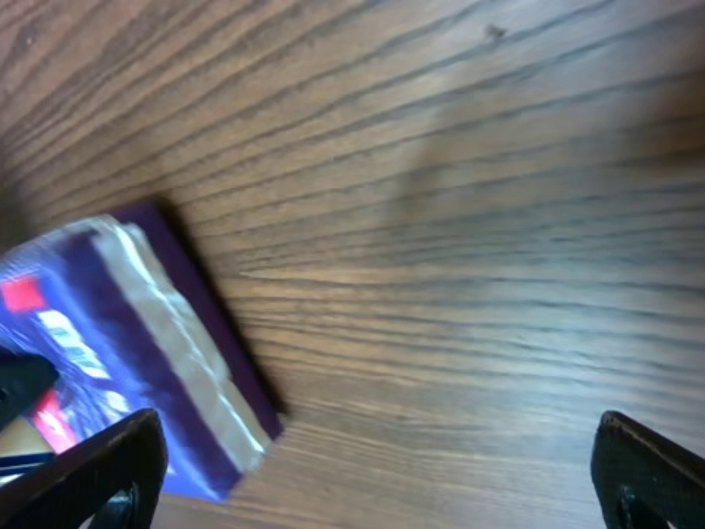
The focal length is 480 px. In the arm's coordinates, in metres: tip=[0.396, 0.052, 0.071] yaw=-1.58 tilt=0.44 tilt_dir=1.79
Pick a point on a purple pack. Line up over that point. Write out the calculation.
Purple pack: at (94, 300)
Spot straight below the gripper: (474, 261)
Error right in the picture ≈ -0.135 m
Error up in the picture ≈ -0.027 m
Picture right, in the arm's axes = (cos(yaw), sin(yaw)) = (cos(-1.58), sin(-1.58)) = (-0.009, -1.000)
Picture up, in the arm's axes = (-sin(yaw), cos(yaw)) = (1.000, -0.009)
Move = error right · picture right + error up · picture up = -0.135 · (-0.009, -1.000) + (-0.027) · (1.000, -0.009) = (-0.026, 0.135) m
Target = tip + move = (0.396, 0.052) + (-0.026, 0.135) = (0.370, 0.187) m
Distance to move = √((-0.026)² + 0.135²) = 0.137 m
Lined up before the move (within 0.02 m)? 0.137 ≥ 0.02, so no
